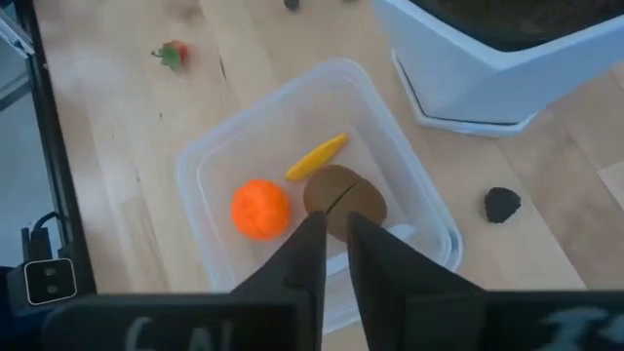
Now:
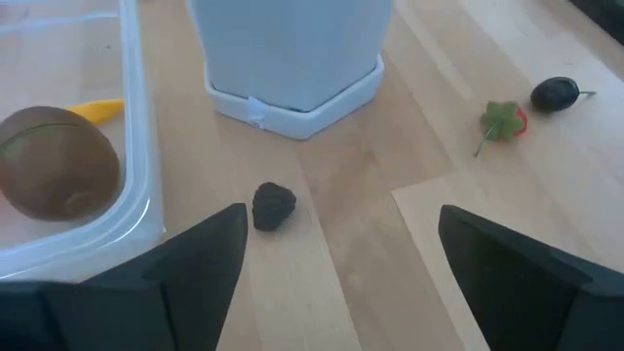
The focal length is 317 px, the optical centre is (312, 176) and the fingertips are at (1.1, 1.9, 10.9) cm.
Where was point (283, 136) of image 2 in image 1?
[485, 139]
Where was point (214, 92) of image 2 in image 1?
[427, 119]
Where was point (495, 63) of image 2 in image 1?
out of view
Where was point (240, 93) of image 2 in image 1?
[451, 117]
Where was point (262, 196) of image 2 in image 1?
[495, 201]
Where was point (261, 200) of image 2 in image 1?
[494, 204]
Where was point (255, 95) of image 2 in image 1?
[470, 120]
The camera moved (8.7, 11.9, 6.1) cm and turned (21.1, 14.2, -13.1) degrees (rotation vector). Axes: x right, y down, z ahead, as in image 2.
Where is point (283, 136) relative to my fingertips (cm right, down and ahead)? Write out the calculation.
In image 1: (485, 139)
Lens distortion: small
With the camera's turn undone = (485, 139) rotated by (-21.1, -14.2, 13.1) degrees = (389, 285)
Parallax in y = 285 − 136 = 149 px
Pixels from centre = 285 − 176 = 109 px
Depth = (focal length × move down − pixels from centre × move ahead) ÷ parallax = (317 × 11.9 − 109 × 6.1) ÷ 149 = (3772.3 − 664.9) ÷ 149 = 3107.4 ÷ 149 = 20.9 cm
Right of the camera = (x − centre x) × depth ÷ focal length = (283 − 312) × 20.9 ÷ 317 = -1.9 cm
Down from the camera = (y − centre y) × depth ÷ focal length = (136 − 176) × 20.9 ÷ 317 = -2.6 cm
From the fingertips = (right, down, depth) − fingertips = (-1.9, -2.6, 20.9) − (1.1, 1.9, 10.9) = (-3.0, -4.5, 10.0) cm
Between the fingers? no
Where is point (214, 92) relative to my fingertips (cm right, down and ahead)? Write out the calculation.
In image 1: (427, 119)
Lens distortion: small
With the camera's turn undone = (427, 119) rotated by (-21.1, -14.2, 13.1) degrees = (341, 254)
Parallax in y = 254 − 92 = 162 px
Pixels from centre = 254 − 176 = 78 px
Depth = (focal length × move down − pixels from centre × move ahead) ÷ parallax = (317 × 11.9 − 78 × 6.1) ÷ 162 = (3772.3 − 475.8) ÷ 162 = 3296.5 ÷ 162 = 20.3 cm
Right of the camera = (x − centre x) × depth ÷ focal length = (214 − 312) × 20.3 ÷ 317 = -6.3 cm
Down from the camera = (y − centre y) × depth ÷ focal length = (92 − 176) × 20.3 ÷ 317 = -5.4 cm
From the fingertips = (right, down, depth) − fingertips = (-6.3, -5.4, 20.3) − (1.1, 1.9, 10.9) = (-7.4, -7.3, 9.4) cm
Between the fingers? no
